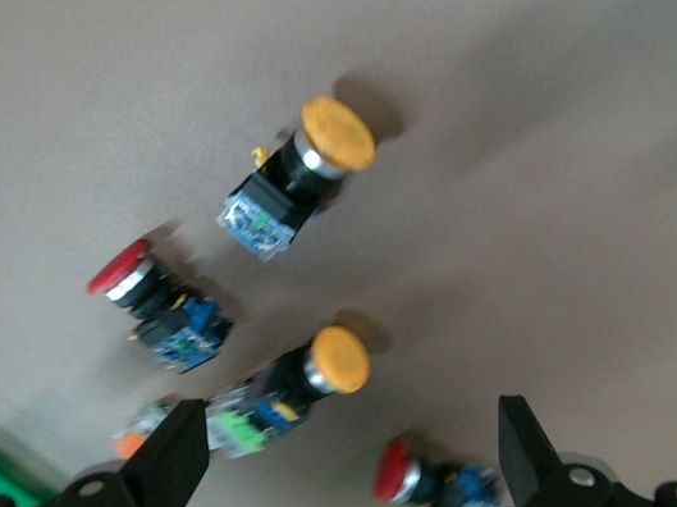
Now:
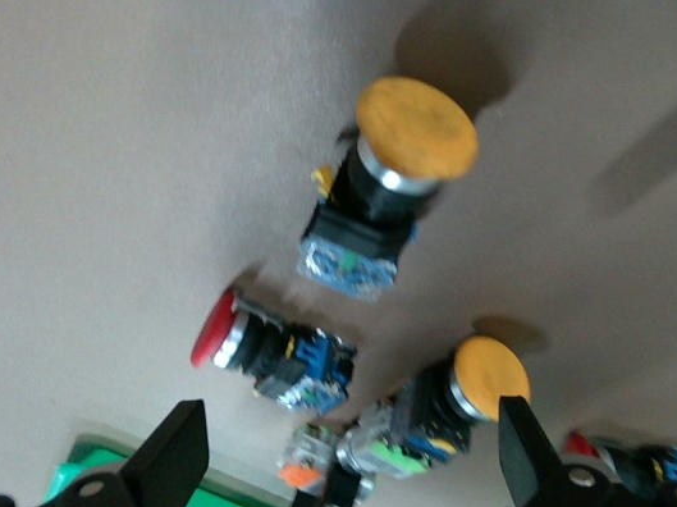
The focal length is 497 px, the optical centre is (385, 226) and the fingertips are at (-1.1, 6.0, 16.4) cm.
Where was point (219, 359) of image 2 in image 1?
[114, 293]
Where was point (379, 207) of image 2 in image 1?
[296, 181]
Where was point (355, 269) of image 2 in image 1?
[262, 229]
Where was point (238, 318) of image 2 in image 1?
[143, 263]
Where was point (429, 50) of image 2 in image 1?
[355, 94]
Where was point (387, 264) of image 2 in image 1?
[289, 230]
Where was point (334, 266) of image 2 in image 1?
[248, 223]
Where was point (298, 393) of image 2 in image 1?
[173, 344]
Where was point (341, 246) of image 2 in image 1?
[259, 206]
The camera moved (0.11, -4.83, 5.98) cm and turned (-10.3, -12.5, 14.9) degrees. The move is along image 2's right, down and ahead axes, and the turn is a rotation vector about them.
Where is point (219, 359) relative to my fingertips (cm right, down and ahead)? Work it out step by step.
Match in image 1: (114, 293)
Lens distortion: small
Corrected for the turn = (114, 293) rotated by (10.3, 12.5, -14.9) degrees = (256, 250)
Shift in y = 250 − 359 = -109 px
Pixels from centre = 250 − 226 = 24 px
Depth = (focal length × move down − pixels from centre × move ahead) / shift = (497 × (-4.83) − 24 × 5.98) / (-109) = (-2400.51 − 143.52) / (-109) = -2544.03 / (-109) = 23.3 cm
Right of the camera = (x − centre x) × depth / focal length = (219 − 385) × 23.3 / 497 = -7.8 cm
Down from the camera = (y − centre y) × depth / focal length = (359 − 226) × 23.3 / 497 = 6.2 cm
From the fingertips = (right, down, depth) − fingertips = (-7.8, 6.2, 23.3) − (-1.1, 6.0, 16.4) = (-6.7, 0.2, 6.9) cm
Between the fingers? no
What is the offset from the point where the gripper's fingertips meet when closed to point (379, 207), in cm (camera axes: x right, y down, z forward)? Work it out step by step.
Match in image 1: (296, 181)
Lens distortion: small
Corrected for the turn = (296, 181) rotated by (10.3, 12.5, -14.9) degrees = (383, 102)
Shift in y = 102 − 207 = -105 px
Pixels from centre = 102 − 226 = -124 px
Depth = (focal length × move down − pixels from centre × move ahead) / shift = (497 × (-4.83) − (-124) × 5.98) / (-105) = (-2400.51 − (-741.52)) / (-105) = -1658.99 / (-105) = 15.8 cm
Right of the camera = (x − centre x) × depth / focal length = (379 − 385) × 15.8 / 497 = -0.2 cm
Down from the camera = (y − centre y) × depth / focal length = (207 − 226) × 15.8 / 497 = -0.6 cm
From the fingertips = (right, down, depth) − fingertips = (-0.2, -0.6, 15.8) − (-1.1, 6.0, 16.4) = (0.9, -6.6, -0.6) cm
Between the fingers? no
